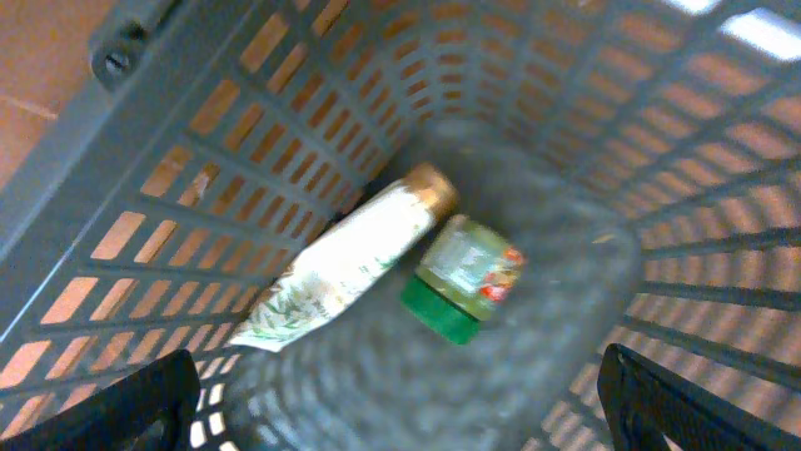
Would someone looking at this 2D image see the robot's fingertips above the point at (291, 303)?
no
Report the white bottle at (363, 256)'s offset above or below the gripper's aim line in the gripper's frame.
down: 4in
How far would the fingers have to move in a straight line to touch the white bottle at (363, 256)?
roughly 9in
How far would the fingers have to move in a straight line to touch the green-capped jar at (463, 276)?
roughly 8in
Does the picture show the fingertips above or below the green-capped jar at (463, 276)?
below
